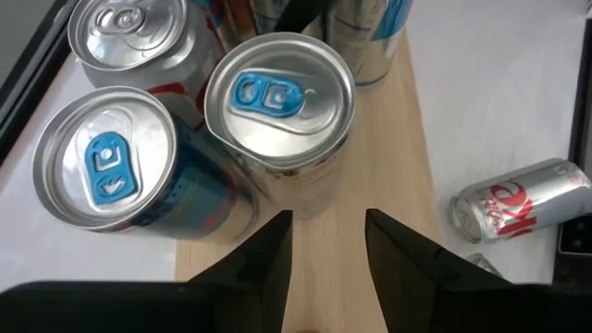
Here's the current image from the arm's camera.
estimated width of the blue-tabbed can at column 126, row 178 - 5 cm.
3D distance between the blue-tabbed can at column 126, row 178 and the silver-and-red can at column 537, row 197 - 35 cm.
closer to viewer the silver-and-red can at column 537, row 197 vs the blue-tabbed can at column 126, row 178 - The blue-tabbed can.
